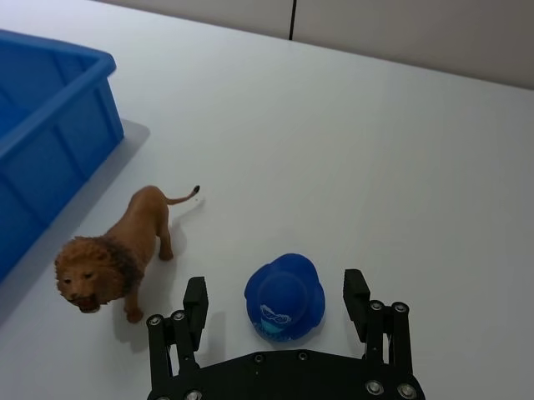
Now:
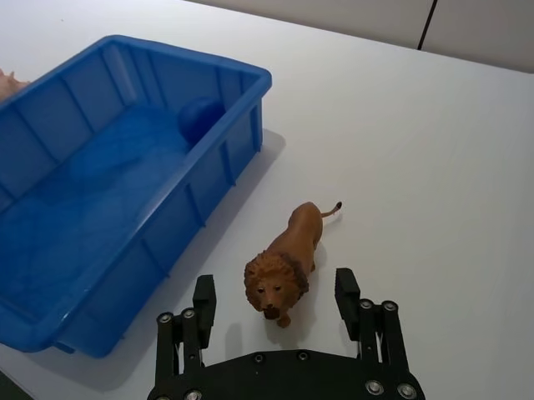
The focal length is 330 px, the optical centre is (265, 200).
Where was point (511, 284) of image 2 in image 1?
[363, 246]
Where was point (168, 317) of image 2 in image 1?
on the gripper
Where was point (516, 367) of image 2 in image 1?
hidden
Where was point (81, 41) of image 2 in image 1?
out of view
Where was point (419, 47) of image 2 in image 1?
[290, 38]
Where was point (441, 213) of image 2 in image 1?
[303, 188]
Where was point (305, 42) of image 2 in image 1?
[178, 34]
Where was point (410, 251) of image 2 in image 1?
[272, 227]
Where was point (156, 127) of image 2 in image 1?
out of view
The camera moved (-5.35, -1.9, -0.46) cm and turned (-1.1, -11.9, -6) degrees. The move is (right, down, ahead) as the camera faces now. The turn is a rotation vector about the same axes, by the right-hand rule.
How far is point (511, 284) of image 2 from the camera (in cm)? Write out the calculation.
Same point in image 1: (363, 246)
Lens distortion: small
With the camera's turn undone = (363, 246) rotated by (1.1, 11.9, 6) degrees = (437, 258)
Disparity in x = 437 - 511 = -74 px
Pixels from centre = 437 - 265 = 172 px
Depth = (focal length * move right - pixels from centre * move ahead) / disparity = (330 * (-5.35) - 172 * (-0.46)) / (-74) = (-1765.5 - (-79.12)) / (-74) = -1686.38 / (-74) = 22.8 cm
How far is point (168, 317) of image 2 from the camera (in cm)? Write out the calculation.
Same point in image 1: it moves with the camera, so can't triangulate
Estimated depth ~ 14.4 cm
